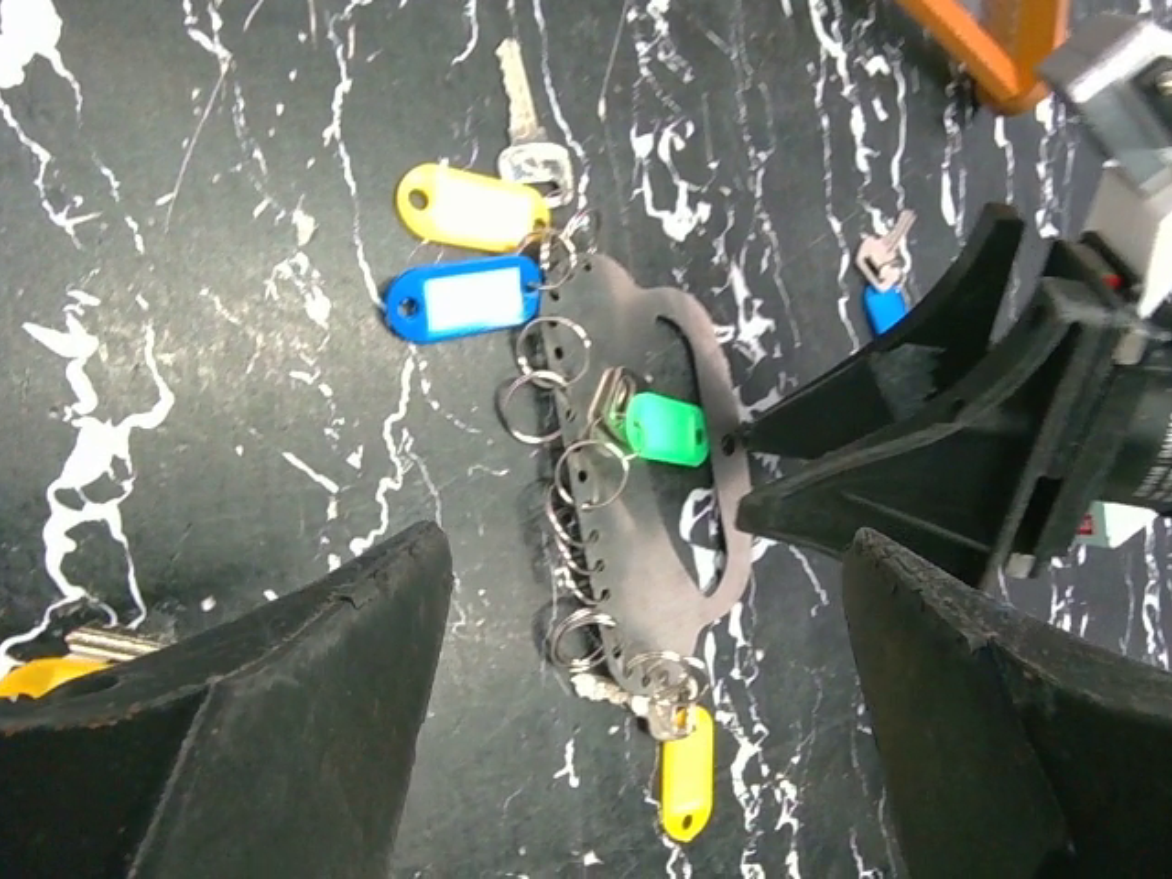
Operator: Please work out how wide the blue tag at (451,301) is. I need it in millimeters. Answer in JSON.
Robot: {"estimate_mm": 21}
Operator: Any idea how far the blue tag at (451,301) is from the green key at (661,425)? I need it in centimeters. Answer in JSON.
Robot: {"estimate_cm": 8.3}
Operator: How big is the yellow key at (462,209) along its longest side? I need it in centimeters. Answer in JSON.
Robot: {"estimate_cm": 4.6}
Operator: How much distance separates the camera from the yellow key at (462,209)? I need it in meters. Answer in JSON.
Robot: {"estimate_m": 0.237}
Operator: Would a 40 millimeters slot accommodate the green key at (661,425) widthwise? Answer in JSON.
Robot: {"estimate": true}
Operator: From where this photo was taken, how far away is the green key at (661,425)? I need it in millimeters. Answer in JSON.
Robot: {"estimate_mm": 272}
